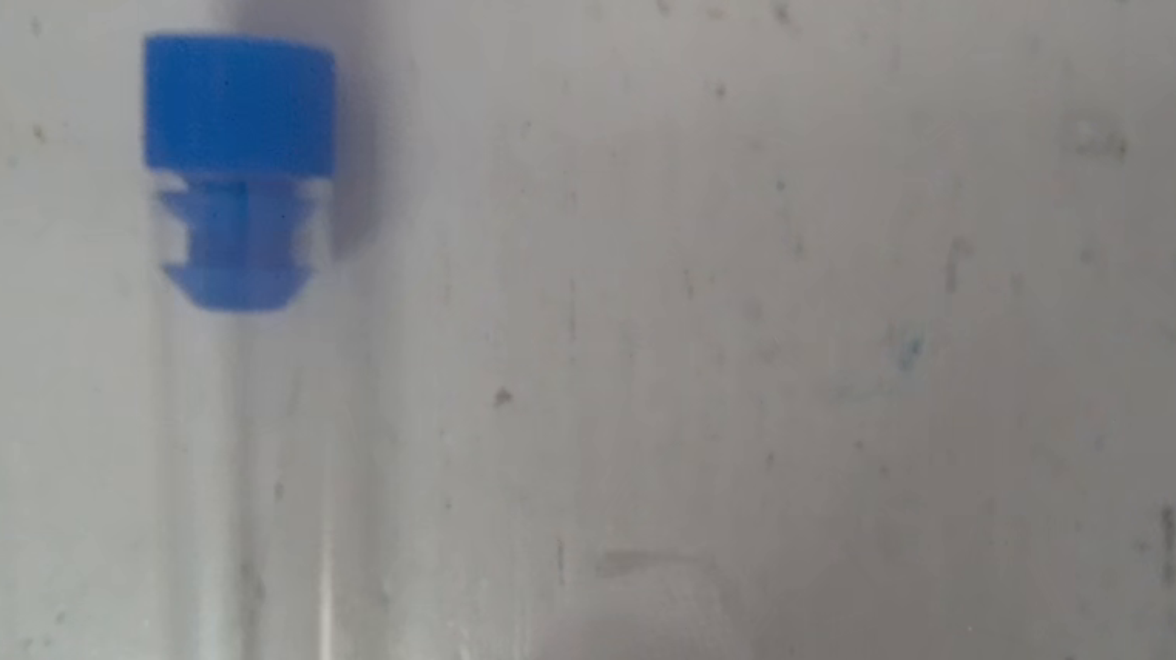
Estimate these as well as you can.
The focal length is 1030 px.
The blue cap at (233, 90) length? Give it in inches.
0.6in or so.
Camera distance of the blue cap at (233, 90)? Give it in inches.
Somewhere near 3.3in.
